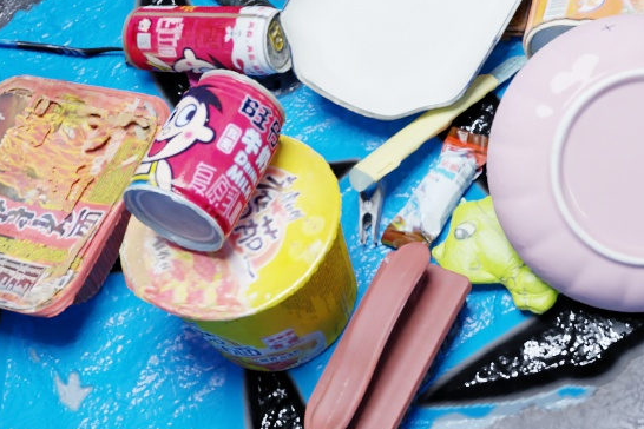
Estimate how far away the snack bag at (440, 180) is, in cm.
77.0
